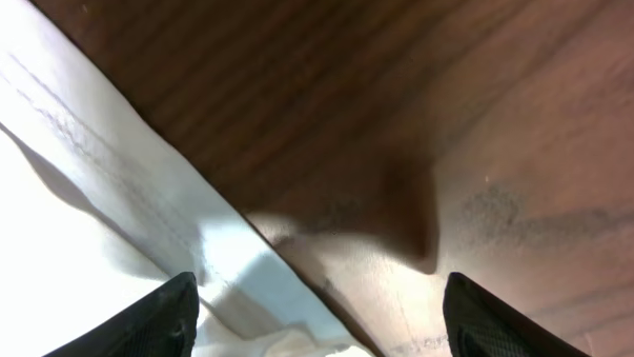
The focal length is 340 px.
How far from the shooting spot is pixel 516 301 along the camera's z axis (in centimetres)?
10.7

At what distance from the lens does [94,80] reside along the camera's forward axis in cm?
8.2

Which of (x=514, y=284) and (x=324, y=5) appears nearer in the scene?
(x=324, y=5)

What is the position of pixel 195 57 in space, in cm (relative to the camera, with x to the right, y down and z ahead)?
(-2.9, -2.9, 8.1)

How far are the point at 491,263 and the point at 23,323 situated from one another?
0.146 m

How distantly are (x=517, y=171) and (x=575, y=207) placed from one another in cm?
2.2

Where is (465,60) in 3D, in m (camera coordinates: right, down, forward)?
(0.036, -0.029, 0.082)

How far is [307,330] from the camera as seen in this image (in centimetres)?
11.0

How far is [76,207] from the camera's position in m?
0.094

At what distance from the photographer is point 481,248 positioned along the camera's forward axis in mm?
100

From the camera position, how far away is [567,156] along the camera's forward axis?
90mm

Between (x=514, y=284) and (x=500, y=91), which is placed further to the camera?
(x=514, y=284)

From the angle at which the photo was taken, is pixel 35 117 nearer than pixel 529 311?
Yes

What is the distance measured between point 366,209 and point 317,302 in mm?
35

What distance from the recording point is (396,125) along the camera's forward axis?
0.087m

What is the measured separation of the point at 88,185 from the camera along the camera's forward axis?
9.2 centimetres

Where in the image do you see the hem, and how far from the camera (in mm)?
[70, 198], 93 mm

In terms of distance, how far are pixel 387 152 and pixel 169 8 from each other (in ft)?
0.205
